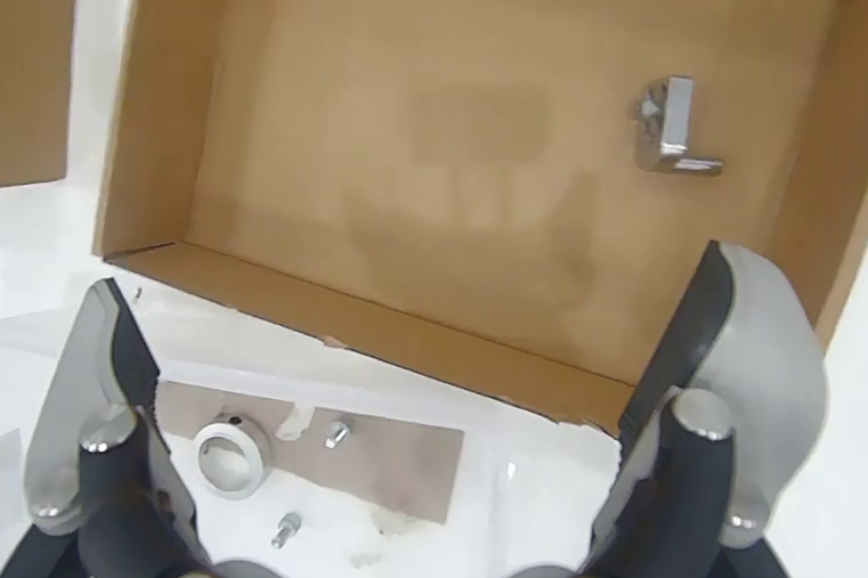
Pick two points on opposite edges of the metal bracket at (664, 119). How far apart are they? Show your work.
Physical size ≈ 4.5 cm
Endpoints: (651, 83), (684, 174)
Size in pixels = √((684 - 651)² + (174 - 83)²) = 97 px
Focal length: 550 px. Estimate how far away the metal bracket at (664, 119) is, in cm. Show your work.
Distance from the camera = focal length · physical size / size in pixels = 550 · 4.5 / 97 = 25.5 cm
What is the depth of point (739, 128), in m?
0.252
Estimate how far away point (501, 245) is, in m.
0.284
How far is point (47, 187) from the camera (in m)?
0.357
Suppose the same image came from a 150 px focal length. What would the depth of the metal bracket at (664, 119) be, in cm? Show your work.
Distance from the camera = focal length · physical size / size in pixels = 150 · 4.5 / 97 = 7.0 cm
